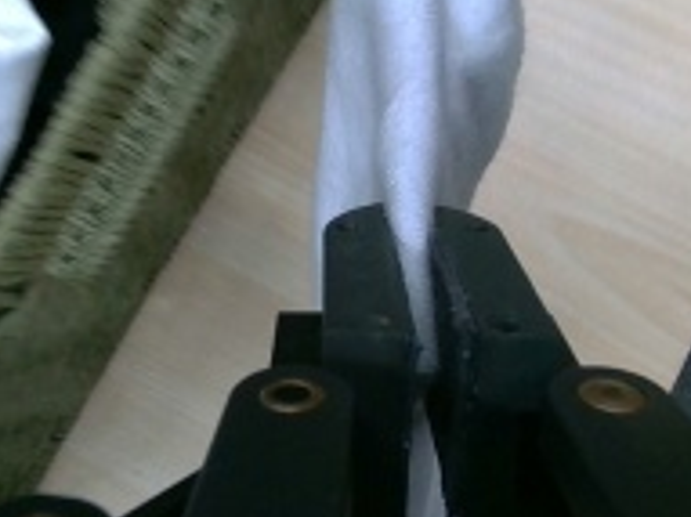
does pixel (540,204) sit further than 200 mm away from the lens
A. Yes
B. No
A
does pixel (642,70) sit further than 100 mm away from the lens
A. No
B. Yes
B
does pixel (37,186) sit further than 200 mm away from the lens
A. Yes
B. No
B
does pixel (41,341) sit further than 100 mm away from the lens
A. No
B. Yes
B
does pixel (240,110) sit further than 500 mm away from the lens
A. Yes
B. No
B
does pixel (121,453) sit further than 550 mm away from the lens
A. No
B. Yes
A
